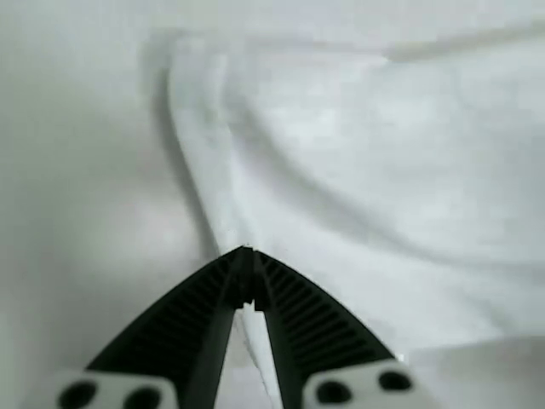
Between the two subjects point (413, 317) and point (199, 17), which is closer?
point (199, 17)

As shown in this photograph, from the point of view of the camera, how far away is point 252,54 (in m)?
0.138

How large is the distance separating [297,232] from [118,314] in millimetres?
93

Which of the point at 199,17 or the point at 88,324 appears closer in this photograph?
the point at 199,17

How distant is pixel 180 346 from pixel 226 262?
3.8 centimetres

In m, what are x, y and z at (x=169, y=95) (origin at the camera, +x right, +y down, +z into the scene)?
(-0.038, -0.040, 0.142)

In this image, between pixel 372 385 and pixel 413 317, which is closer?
pixel 372 385

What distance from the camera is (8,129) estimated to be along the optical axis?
145 millimetres

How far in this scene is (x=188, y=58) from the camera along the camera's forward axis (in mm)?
138

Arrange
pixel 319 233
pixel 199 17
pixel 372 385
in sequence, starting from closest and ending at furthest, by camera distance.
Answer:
1. pixel 372 385
2. pixel 199 17
3. pixel 319 233

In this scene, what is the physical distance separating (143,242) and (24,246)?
51 mm

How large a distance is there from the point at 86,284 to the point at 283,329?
116 millimetres

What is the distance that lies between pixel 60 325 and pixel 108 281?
0.123 feet

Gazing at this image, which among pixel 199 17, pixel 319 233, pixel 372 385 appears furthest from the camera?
pixel 319 233

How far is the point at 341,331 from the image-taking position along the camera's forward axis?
9.3 cm

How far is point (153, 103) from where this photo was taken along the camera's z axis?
0.468 ft

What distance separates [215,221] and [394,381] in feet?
0.327

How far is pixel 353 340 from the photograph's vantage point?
3.54 inches

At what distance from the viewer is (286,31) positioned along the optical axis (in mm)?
136

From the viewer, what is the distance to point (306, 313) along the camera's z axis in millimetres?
100

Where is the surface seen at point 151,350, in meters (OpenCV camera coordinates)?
(-0.027, 0.033, 0.087)

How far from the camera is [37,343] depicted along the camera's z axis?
188mm

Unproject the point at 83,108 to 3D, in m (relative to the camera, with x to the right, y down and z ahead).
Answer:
(-0.070, -0.035, 0.142)
